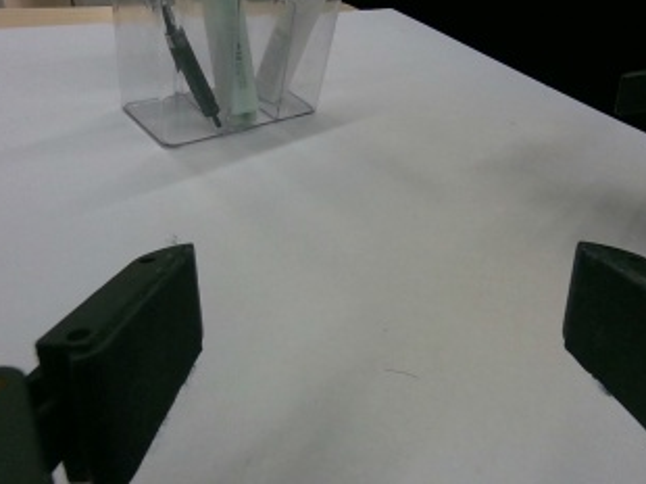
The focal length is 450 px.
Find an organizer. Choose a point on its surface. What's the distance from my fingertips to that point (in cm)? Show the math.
Where the fingertips would meet: at (386, 264), depth ≈ 11.4 cm
Organizer: at (224, 44), depth ≈ 25.1 cm
Ahead = object depth − fingertip depth = 25.1 − 11.4 = 13.7 cm
Right of the fingertips ≈ -7.9 cm
Down from the fingertips ≈ -11.3 cm
Total distance = √(ahead² + right² + down²) = √(13.7² + (-7.9)² + (-11.3)²) = 19.4 cm
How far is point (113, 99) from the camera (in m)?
0.296
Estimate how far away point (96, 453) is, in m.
0.064
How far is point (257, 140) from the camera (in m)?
0.299
